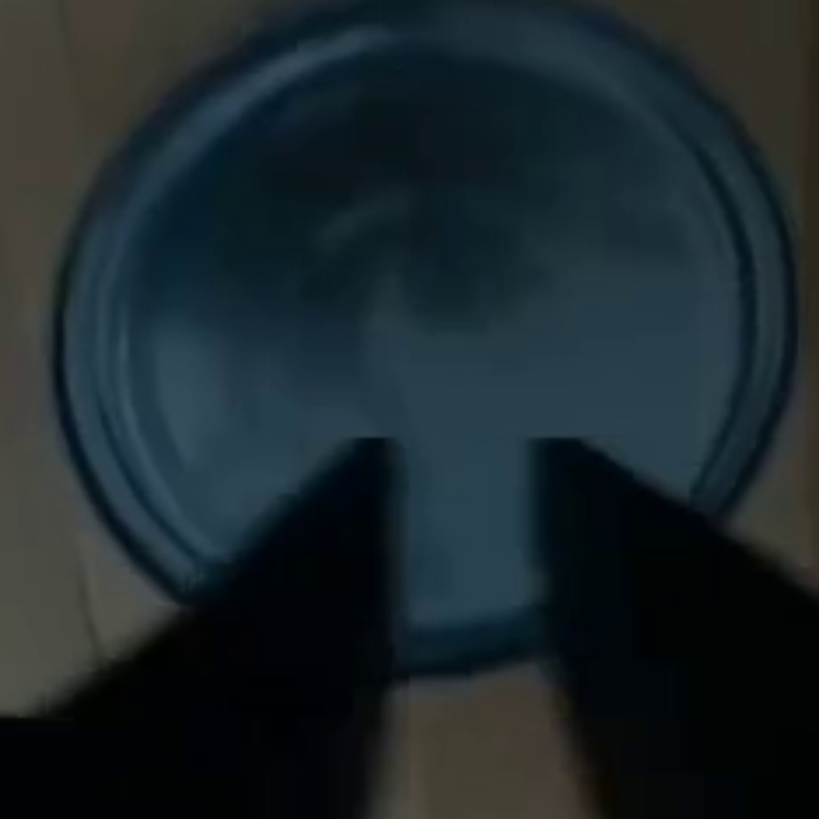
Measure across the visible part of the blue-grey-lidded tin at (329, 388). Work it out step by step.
Physical size ≈ 9.4 cm
Edges: (116, 539), (722, 110)
Size in pixels = √((722 − 116)² + (539 − 110)²) = 742 px
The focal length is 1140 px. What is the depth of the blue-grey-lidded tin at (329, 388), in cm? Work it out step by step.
Distance from the camera = focal length × physical size ÷ size in pixels = 1140 × 9.4 ÷ 742 = 14.4 cm
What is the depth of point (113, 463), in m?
0.143
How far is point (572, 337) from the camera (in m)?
0.142
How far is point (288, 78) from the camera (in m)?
0.134
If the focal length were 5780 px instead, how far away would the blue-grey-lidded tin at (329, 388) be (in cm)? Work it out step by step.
Distance from the camera = focal length × physical size ÷ size in pixels = 5780 × 9.4 ÷ 742 = 73.2 cm
